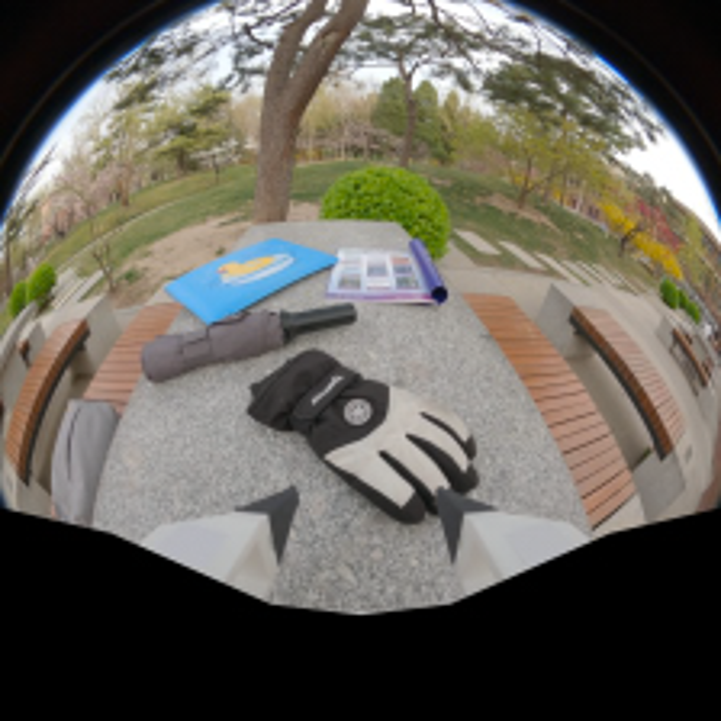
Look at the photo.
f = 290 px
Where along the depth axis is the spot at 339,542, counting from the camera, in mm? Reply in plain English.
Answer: The spot at 339,542 is at a depth of 212 millimetres.
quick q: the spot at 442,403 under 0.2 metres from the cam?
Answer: no
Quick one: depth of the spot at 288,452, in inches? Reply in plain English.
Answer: In this image, the depth of the spot at 288,452 is roughly 11 inches.
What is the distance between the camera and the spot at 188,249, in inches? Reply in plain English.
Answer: From where the picture was taken, the spot at 188,249 is about 108 inches away.
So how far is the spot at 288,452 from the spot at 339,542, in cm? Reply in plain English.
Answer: The vector from the spot at 288,452 to the spot at 339,542 has a length of 11 centimetres.
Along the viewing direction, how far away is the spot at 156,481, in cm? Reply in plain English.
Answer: Looking through the camera, the spot at 156,481 is about 23 centimetres away.
